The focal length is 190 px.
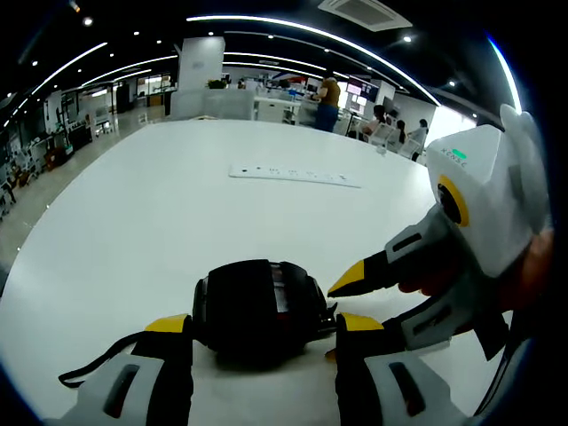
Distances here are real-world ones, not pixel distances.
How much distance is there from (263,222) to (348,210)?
16.2 centimetres

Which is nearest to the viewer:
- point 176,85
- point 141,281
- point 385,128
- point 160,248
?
point 141,281

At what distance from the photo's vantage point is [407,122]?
165.94 inches

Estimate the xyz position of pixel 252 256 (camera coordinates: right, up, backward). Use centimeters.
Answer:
(-2.3, -3.8, -21.3)

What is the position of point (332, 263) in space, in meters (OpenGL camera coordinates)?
(0.073, -0.048, -0.222)

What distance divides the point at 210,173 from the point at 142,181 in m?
0.14

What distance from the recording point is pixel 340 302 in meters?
0.18

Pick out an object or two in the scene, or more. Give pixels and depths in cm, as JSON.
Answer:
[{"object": "black tape measure", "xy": [256, 306], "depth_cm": 8.6}]

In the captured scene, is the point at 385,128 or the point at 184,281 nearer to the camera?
the point at 184,281

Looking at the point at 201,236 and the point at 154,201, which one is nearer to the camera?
the point at 201,236

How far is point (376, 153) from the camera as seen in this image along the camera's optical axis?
789 millimetres

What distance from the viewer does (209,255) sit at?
20.5 centimetres

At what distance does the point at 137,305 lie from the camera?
139 millimetres

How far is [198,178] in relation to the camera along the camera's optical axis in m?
0.33

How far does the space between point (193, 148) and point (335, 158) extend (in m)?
0.42

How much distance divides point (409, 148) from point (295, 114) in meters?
2.33

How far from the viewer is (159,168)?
0.34 meters

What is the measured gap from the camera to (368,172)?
20.05 inches
